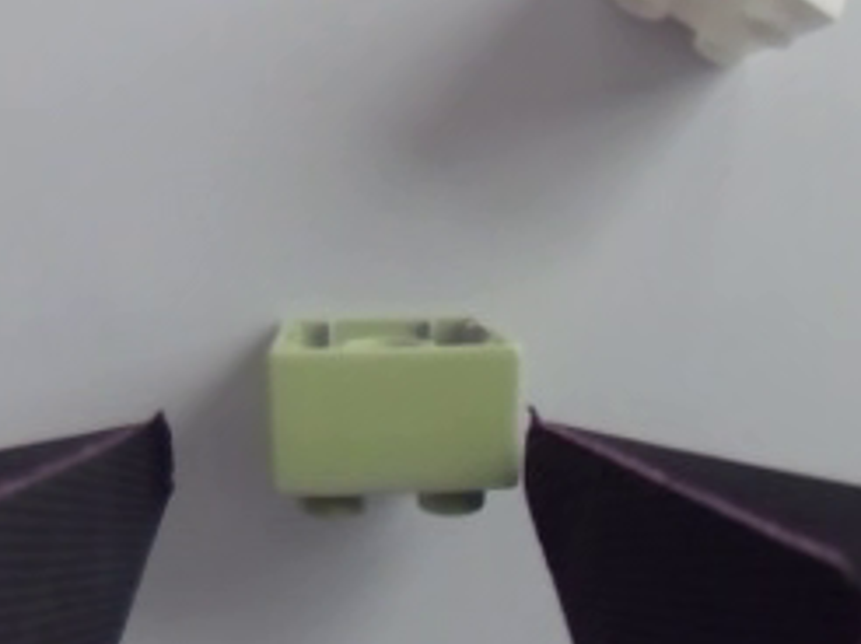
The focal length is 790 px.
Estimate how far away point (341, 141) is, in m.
0.126
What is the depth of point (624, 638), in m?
0.074
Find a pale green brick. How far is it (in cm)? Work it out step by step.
Position in the image: (397, 404)
Edge pixels: (267, 416), (526, 416)
Size in pixels = 526 - 267 = 259 px
Physical size ≈ 3.2 cm
Depth = focal length · physical size / size in pixels = 790 · 3.2 / 259 = 9.8 cm
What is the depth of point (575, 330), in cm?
12.8
